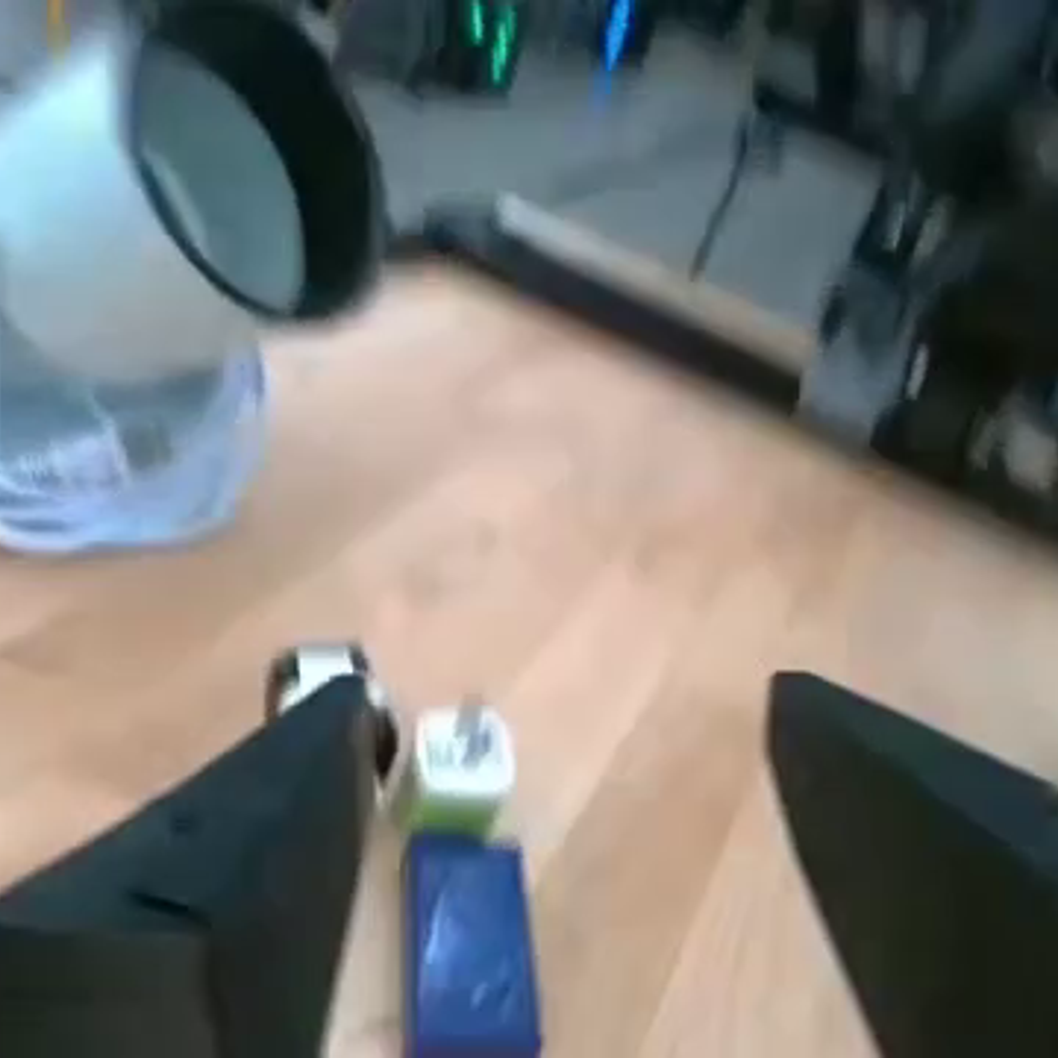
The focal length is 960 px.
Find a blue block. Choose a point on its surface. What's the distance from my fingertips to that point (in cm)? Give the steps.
Where the fingertips would meet: pixel (566, 706), depth ~ 11.0 cm
Blue block: pixel (474, 1015), depth ~ 24.4 cm
Ahead = object depth - fingertip depth = 24.4 - 11.0 = 13.4 cm
Right of the fingertips ~ -1.1 cm
Down from the fingertips ~ 10.3 cm
Straight-line distance = sqrt(ahead**2 + right**2 + down**2) = sqrt(13.4**2 + (-1.1)**2 + 10.3**2) = 16.9 cm
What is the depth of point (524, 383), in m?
0.569
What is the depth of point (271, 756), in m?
0.083
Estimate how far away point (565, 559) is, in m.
0.440
